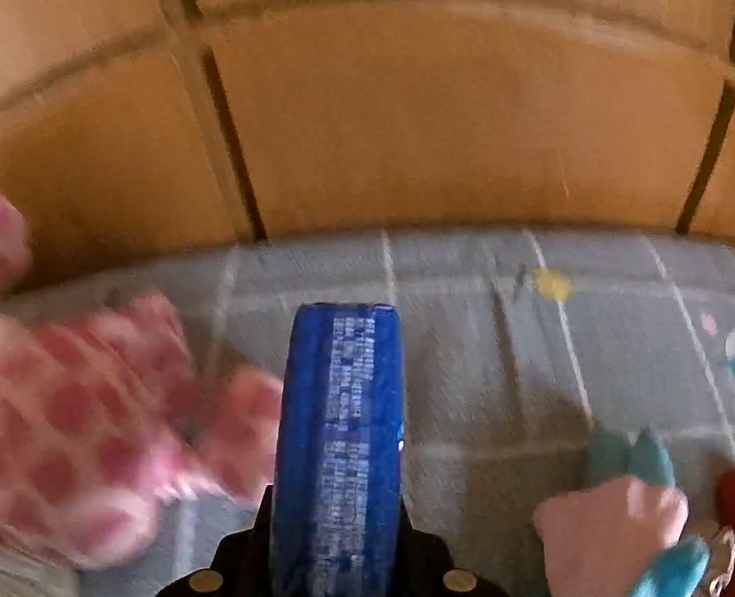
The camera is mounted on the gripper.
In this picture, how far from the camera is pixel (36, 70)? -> Approximately 8.2 inches.
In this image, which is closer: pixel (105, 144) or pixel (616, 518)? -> Pixel (616, 518).
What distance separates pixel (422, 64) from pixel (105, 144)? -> Approximately 8.8 inches.
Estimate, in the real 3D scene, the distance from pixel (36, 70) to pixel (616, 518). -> Approximately 15.9 inches.
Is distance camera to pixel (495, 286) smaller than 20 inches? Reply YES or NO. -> YES.
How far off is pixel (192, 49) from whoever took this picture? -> Approximately 9.0 inches.
